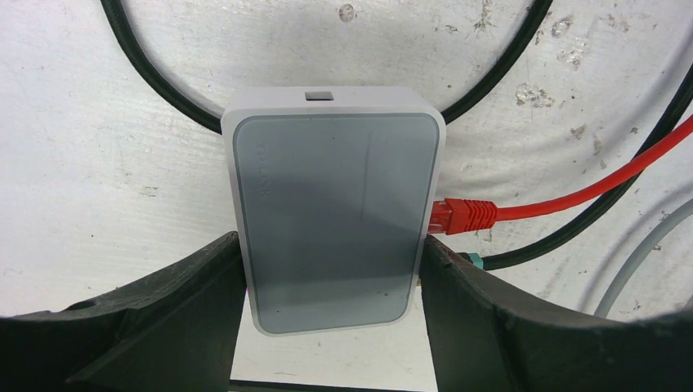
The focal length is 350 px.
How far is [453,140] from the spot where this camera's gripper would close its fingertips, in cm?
8.5

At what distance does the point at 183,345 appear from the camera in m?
0.090

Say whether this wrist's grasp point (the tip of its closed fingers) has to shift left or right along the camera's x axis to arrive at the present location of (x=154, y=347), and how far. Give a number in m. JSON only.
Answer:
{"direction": "left", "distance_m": 0.037}

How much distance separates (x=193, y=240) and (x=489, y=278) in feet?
0.512

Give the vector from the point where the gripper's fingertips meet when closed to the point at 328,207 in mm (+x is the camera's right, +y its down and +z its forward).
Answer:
(0, -14, -28)

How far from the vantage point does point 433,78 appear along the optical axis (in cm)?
16.7

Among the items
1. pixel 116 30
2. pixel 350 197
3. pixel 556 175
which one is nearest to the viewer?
pixel 350 197

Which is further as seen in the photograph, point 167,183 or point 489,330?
point 167,183

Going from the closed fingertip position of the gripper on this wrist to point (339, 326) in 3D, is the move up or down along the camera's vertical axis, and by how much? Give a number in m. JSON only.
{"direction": "down", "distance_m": 0.039}

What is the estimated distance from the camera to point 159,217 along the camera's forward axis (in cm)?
18.4

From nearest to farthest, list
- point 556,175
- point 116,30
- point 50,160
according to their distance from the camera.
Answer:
point 116,30 < point 50,160 < point 556,175

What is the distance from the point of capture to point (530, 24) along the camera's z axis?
159 mm

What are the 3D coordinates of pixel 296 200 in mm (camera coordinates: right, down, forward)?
(-16, 0, 118)

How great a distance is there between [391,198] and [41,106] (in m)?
0.159

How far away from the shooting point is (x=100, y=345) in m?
0.060

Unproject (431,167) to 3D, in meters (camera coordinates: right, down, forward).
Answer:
(0.029, -0.011, 0.119)

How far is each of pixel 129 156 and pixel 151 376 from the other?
126mm

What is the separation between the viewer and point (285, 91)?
11.7 centimetres

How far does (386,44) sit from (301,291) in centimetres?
11.3

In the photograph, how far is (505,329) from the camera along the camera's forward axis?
2.54 inches

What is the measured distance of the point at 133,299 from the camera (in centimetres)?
7.9

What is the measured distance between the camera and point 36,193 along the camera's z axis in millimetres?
172

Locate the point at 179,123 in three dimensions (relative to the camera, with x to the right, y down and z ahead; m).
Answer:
(-0.077, -0.036, 0.164)

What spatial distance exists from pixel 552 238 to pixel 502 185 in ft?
0.169

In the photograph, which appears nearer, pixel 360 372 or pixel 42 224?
pixel 42 224

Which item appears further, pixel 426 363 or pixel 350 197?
pixel 426 363

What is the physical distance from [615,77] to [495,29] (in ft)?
0.233
